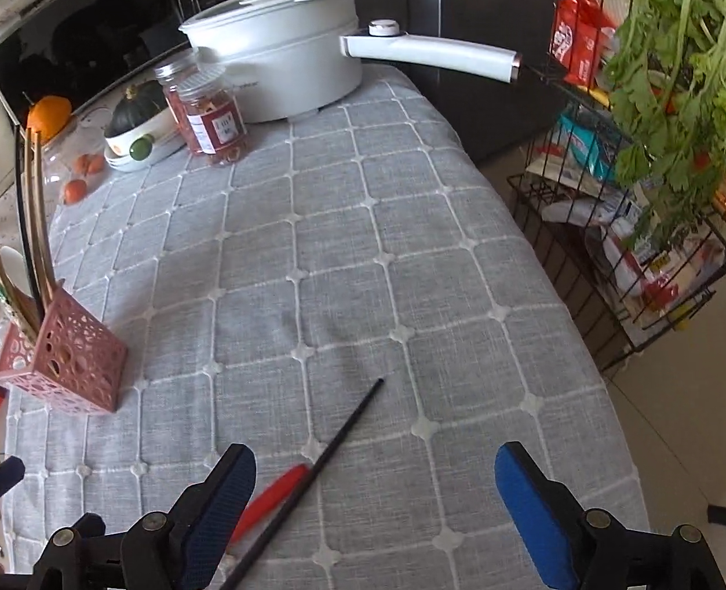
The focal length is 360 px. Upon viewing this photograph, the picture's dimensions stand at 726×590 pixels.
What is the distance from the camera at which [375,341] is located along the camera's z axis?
9.83 inches

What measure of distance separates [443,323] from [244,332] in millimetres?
151

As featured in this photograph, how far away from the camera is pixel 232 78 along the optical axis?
358 mm

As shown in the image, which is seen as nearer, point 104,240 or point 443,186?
point 443,186

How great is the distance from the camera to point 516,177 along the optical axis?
1.587 ft

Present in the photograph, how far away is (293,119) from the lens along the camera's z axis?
431 millimetres

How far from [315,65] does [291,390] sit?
37.8cm

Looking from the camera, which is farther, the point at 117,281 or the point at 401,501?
the point at 117,281

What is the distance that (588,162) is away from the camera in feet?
1.010

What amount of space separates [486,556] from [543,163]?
1.475ft

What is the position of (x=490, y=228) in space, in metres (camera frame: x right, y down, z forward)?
(0.110, -0.061, 0.295)

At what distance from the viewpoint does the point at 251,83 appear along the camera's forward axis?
1.207 feet

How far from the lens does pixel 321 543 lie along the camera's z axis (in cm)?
17.3

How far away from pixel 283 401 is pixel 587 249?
0.392m

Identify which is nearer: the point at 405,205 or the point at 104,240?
the point at 405,205

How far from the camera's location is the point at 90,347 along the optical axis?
8.95 inches

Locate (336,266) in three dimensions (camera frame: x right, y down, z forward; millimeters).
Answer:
(-22, -24, 293)

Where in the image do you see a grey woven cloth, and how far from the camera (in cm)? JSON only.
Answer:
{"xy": [375, 269], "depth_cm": 28.6}

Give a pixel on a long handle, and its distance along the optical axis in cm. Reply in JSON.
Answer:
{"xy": [452, 55], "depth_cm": 32.7}

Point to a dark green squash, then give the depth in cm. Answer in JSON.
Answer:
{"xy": [132, 112], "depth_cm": 38.1}
